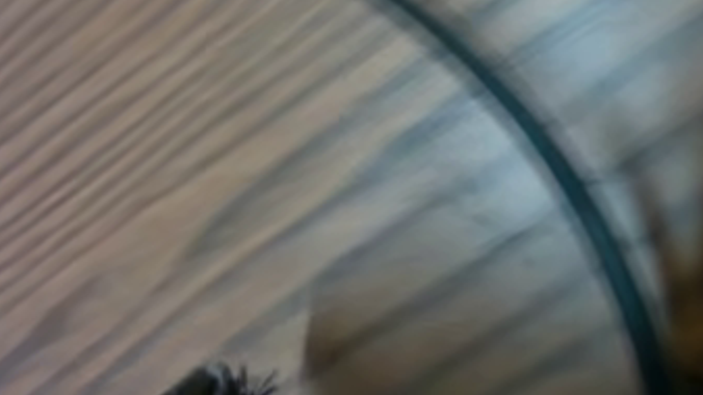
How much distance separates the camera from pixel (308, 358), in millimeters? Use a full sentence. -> Pixel (308, 358) appears at a camera distance of 123 millimeters.
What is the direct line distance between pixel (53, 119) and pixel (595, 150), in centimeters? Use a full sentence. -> The 3D distance between pixel (53, 119) and pixel (595, 150) comes to 10.7 centimeters.
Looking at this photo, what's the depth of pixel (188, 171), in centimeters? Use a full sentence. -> The camera is separated from pixel (188, 171) by 13.2 centimeters.
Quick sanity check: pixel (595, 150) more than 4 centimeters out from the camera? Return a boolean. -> true
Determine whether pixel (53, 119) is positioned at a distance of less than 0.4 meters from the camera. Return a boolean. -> true
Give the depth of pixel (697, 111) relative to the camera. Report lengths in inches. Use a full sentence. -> Pixel (697, 111) lies at roughly 3.6 inches from the camera.
